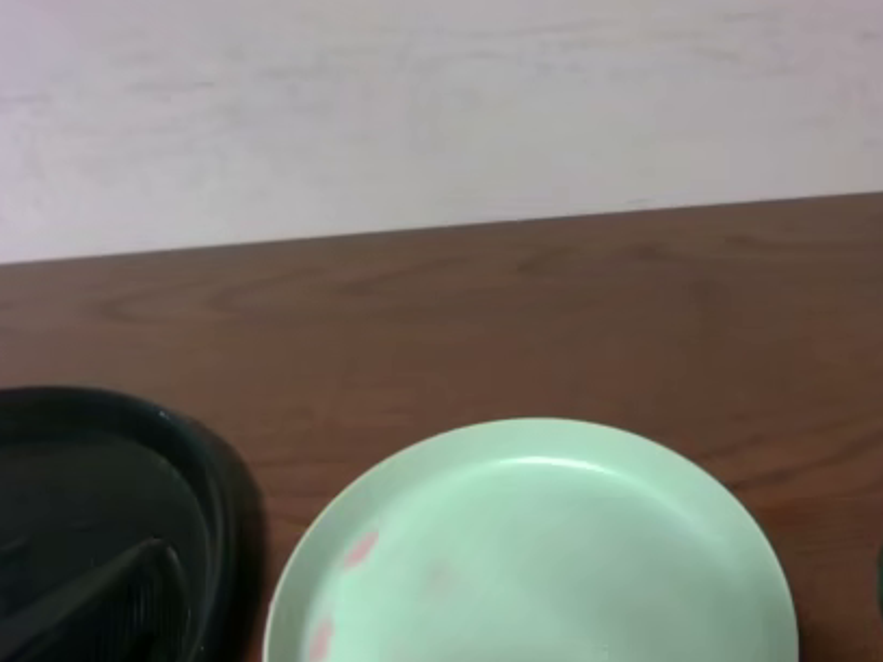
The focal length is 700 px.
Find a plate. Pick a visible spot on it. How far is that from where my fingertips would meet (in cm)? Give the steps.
Where the fingertips would meet: pixel (509, 588), depth ≈ 9.5 cm
Plate: pixel (533, 578), depth ≈ 28.5 cm
Forward = object depth - fingertip depth = 28.5 - 9.5 = 19.0 cm
Right of the fingertips ≈ 0.9 cm
Down from the fingertips ≈ 6.6 cm
Distance = √(forward² + right² + down²) = √(19.0² + 0.9² + 6.6²) = 20.1 cm
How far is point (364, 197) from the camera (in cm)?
59.9
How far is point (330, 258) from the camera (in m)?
0.577
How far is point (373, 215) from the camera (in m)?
0.608
